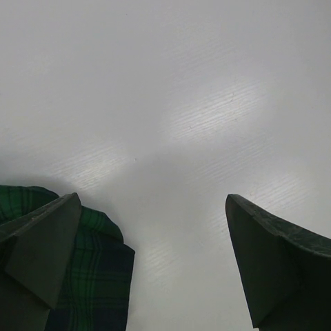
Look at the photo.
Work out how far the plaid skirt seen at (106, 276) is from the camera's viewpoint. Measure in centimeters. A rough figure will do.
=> 29 cm, roughly.
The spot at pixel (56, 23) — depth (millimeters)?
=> Maybe 326 mm.
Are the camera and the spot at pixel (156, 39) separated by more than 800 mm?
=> No
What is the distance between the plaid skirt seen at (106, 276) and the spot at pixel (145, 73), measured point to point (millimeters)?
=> I'd say 245 mm.
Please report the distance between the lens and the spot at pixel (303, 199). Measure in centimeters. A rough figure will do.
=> Roughly 37 cm.
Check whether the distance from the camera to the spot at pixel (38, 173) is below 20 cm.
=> No
